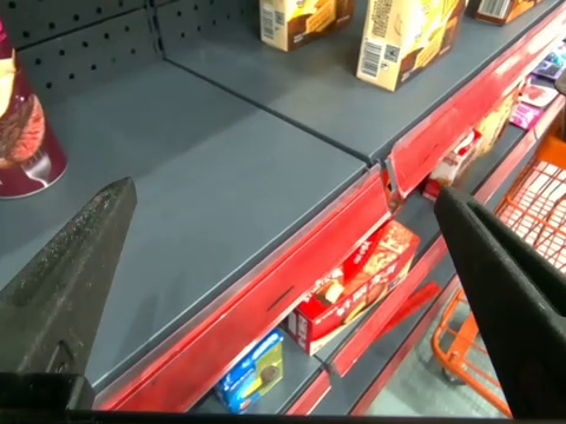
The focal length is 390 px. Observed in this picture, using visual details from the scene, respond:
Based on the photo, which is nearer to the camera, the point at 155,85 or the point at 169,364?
the point at 169,364

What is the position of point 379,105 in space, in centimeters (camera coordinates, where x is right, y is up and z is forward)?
(8.5, 9.5, 35.4)

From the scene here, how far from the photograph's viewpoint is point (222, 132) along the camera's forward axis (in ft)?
1.049

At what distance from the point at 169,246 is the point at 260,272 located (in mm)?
60

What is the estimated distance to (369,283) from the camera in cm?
58.0

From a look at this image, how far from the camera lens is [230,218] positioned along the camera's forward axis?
0.257 meters

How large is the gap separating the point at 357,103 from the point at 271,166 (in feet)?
0.386

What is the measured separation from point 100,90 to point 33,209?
5.94 inches

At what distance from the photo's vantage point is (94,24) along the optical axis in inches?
13.76

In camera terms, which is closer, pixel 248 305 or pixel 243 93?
pixel 248 305

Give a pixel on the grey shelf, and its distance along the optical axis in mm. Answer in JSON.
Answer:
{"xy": [208, 176], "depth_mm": 284}

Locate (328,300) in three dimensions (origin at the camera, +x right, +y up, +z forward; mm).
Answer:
(62, -125, 543)

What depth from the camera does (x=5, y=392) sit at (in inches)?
2.33

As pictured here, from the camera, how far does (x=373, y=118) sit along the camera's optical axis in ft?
1.118

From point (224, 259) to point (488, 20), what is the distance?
467mm

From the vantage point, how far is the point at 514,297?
0.091m

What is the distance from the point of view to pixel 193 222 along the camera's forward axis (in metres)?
0.255

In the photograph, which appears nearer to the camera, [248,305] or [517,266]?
[517,266]
